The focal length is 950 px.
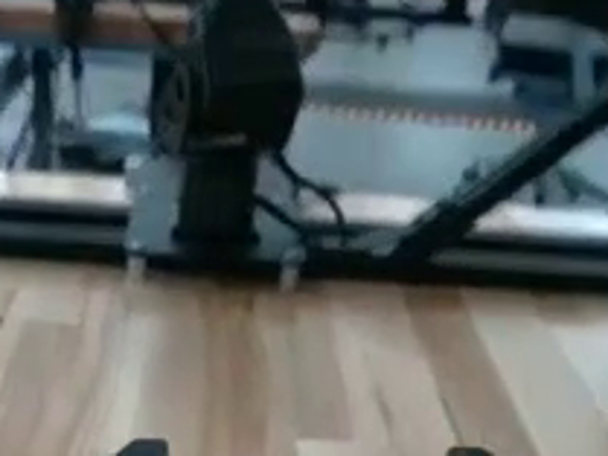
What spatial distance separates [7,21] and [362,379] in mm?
1278

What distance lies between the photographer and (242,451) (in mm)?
483

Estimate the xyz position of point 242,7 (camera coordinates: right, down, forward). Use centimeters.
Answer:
(-4.1, -14.1, 62.9)

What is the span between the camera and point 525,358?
0.612m

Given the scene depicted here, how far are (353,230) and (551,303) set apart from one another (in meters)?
0.154

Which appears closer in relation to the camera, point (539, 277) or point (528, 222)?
point (539, 277)

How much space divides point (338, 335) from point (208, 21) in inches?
8.61

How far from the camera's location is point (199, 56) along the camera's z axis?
2.030 feet

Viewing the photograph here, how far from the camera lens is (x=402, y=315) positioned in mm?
654

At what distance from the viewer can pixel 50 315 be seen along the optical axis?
59.9 cm

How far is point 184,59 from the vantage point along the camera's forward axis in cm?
63.0

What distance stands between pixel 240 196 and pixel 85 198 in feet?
0.465

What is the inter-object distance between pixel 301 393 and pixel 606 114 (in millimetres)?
293

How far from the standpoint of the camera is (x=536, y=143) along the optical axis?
678 mm

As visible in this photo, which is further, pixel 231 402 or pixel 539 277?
pixel 539 277

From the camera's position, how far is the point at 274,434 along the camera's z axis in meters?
0.501

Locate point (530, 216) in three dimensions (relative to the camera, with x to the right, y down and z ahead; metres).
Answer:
(0.189, -0.008, 0.815)

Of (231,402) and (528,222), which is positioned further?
(528,222)

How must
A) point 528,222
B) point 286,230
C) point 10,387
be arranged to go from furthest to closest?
point 528,222 → point 286,230 → point 10,387

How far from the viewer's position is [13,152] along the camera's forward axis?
7.322 ft

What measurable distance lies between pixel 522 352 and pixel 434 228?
0.121m

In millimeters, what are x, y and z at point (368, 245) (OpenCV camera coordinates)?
(46, 14, 702)

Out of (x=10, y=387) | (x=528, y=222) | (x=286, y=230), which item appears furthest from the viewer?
(x=528, y=222)
